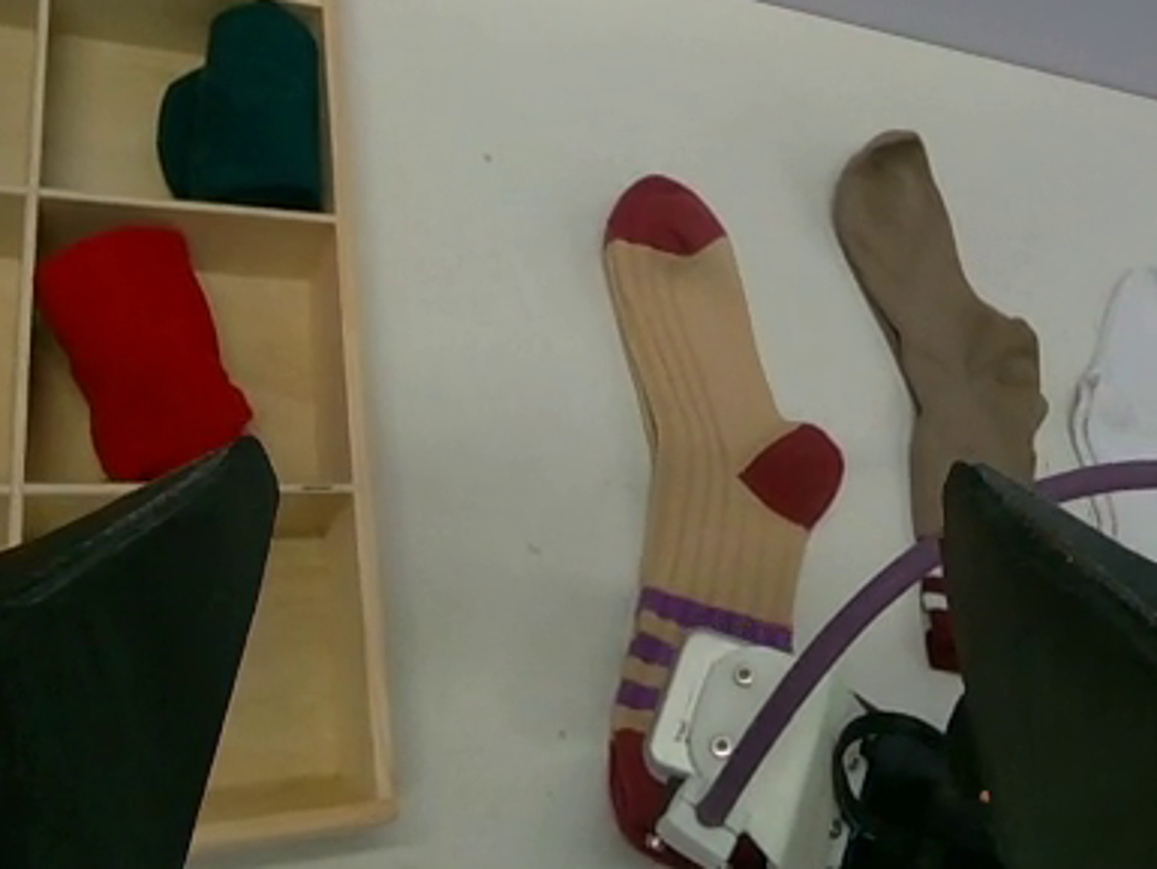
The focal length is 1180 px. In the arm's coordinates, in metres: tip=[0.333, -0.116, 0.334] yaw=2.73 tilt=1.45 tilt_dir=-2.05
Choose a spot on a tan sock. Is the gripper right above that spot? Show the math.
Tan sock: pixel (746, 482)
Spot straight below the gripper: (197, 832)
Error right in the picture ≈ 0.208 m
Error up in the picture ≈ 0.167 m
Picture right, in the arm's axes = (cos(yaw), sin(yaw)) = (cos(2.73), sin(2.73)) = (-0.916, 0.400)
Picture up, in the arm's axes = (-sin(yaw), cos(yaw)) = (-0.400, -0.916)
Move = error right * picture right + error up * picture up = 0.208 * (-0.916, 0.400) + 0.167 * (-0.400, -0.916) = (-0.257, -0.070) m
Goal = tip + move = (0.333, -0.116) + (-0.257, -0.070) = (0.076, -0.186) m
Length of the move = sqrt((-0.257)^2 + (-0.070)^2) = 0.266 m
Lined up (within 0.02 m)? 0.266 >= 0.02, so no
